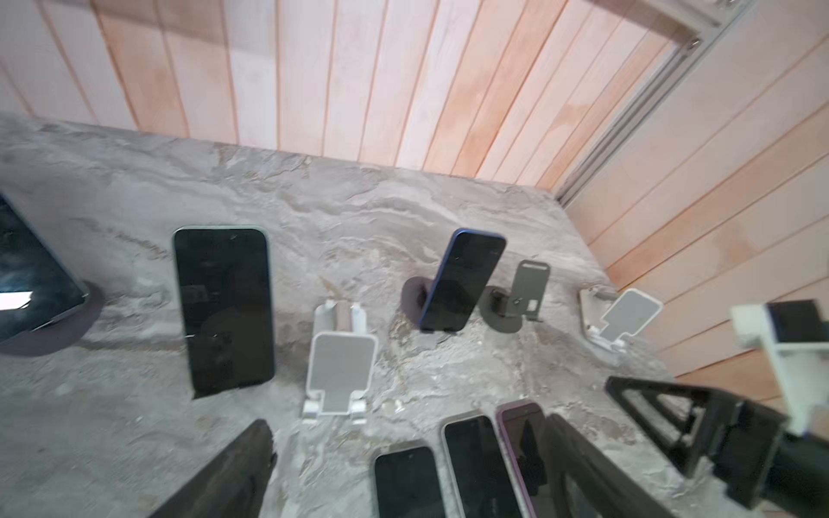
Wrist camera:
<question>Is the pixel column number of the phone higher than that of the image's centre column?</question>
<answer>No</answer>
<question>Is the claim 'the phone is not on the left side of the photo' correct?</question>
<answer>No</answer>
